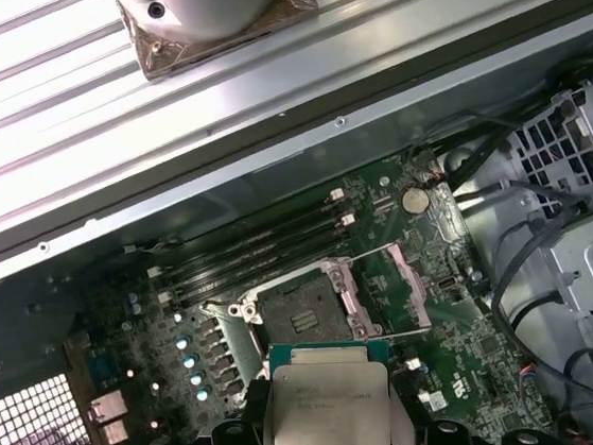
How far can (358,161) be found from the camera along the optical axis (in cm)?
31.6

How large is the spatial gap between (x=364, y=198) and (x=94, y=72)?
10.20 inches

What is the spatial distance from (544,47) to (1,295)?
288 mm

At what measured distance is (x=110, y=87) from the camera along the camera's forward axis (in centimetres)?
37.1

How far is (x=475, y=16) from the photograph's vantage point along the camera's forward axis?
35.7cm

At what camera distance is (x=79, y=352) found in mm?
308

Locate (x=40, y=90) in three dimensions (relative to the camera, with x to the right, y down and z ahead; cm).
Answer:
(-22.4, -11.5, 37.4)

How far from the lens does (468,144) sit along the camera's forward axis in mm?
344

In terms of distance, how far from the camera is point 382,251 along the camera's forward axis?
0.322 m

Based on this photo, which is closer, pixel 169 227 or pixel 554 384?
pixel 169 227

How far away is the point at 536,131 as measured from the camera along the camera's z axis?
0.297 m

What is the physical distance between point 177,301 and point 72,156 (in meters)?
0.162

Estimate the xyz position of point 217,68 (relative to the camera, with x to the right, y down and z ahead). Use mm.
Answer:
(-68, -133, 368)

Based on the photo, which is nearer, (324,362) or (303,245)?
(324,362)

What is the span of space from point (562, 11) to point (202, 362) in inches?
12.05

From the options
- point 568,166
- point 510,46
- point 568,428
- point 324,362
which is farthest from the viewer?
point 568,428

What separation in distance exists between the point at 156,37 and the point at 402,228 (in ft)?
0.850

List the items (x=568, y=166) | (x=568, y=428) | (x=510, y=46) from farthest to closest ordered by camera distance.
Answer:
(x=568, y=428) > (x=568, y=166) > (x=510, y=46)

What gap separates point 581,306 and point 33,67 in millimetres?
459

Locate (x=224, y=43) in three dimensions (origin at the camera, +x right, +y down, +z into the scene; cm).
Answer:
(-6.1, -15.1, 36.0)

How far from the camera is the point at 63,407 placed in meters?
0.271

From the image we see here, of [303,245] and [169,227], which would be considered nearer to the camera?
[169,227]

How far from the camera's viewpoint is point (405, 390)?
5.48 inches
